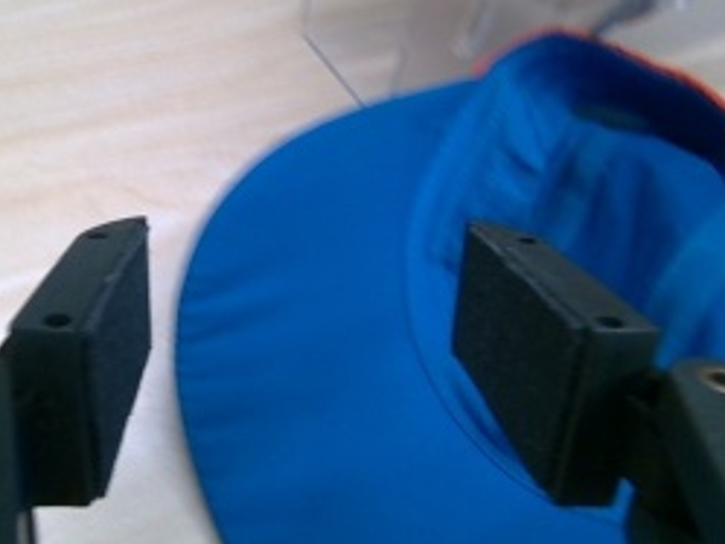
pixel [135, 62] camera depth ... 241 mm
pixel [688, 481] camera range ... 69 mm
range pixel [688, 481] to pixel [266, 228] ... 114 mm
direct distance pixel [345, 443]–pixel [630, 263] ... 103 mm
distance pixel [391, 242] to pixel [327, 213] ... 22 mm
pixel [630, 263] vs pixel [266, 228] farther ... Pixel [630, 263]
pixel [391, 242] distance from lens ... 183 mm
